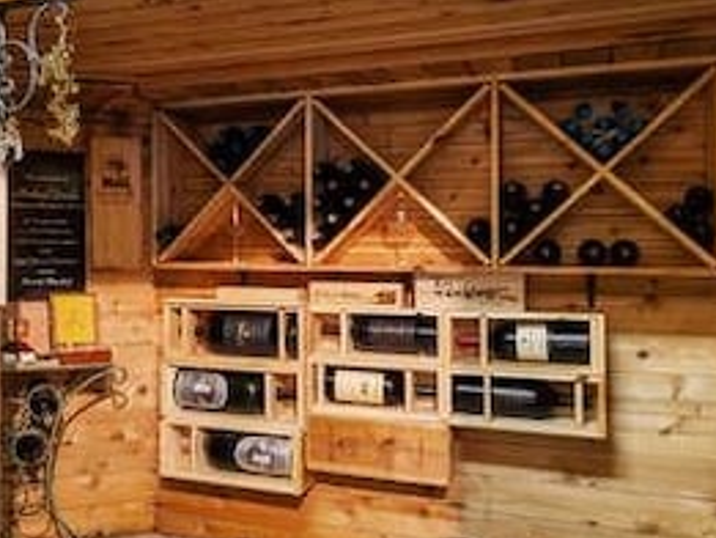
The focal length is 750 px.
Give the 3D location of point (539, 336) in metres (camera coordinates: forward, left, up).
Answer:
(3.07, -0.65, -0.26)

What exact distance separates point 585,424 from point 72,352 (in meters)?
2.06

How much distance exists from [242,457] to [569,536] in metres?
1.34

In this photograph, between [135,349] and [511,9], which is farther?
[135,349]

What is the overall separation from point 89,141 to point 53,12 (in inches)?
52.6

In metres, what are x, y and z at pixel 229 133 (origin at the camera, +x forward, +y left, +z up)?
(3.45, 0.62, 0.64)

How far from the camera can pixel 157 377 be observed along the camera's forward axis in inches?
140

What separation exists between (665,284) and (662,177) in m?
0.41

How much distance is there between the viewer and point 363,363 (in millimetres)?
3223

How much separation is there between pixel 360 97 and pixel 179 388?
1.53 meters

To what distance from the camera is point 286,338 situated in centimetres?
333

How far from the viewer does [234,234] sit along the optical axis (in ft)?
11.8

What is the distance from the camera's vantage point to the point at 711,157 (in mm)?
3121

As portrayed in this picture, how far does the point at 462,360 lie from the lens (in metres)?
3.18

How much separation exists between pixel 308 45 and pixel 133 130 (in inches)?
45.1

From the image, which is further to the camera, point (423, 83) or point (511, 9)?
point (423, 83)

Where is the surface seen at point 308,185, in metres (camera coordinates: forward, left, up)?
(3.22, 0.24, 0.36)

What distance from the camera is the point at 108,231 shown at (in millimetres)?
3383

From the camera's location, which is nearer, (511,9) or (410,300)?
(511,9)

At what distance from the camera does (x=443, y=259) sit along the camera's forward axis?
133 inches

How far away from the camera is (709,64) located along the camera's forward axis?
2966 mm
